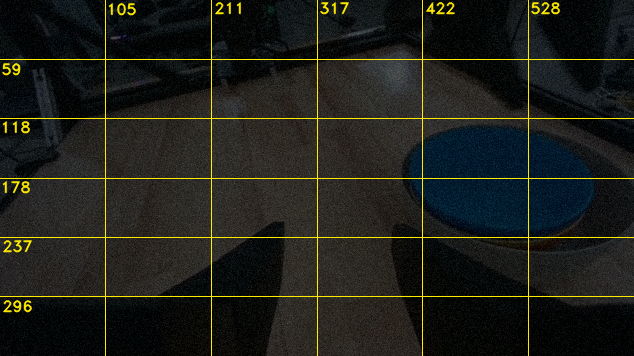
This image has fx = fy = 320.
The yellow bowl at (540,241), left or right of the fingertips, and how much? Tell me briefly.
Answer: Approximately 131 millimeters to the right.
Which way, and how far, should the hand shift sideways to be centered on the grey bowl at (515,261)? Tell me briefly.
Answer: 116 millimeters to the right or so.
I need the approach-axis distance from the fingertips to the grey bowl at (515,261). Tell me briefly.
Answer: Still 74 millimeters.
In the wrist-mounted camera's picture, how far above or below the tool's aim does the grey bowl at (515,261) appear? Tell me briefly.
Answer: Looks like 63 millimeters down.
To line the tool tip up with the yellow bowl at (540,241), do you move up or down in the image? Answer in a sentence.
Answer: Go down.
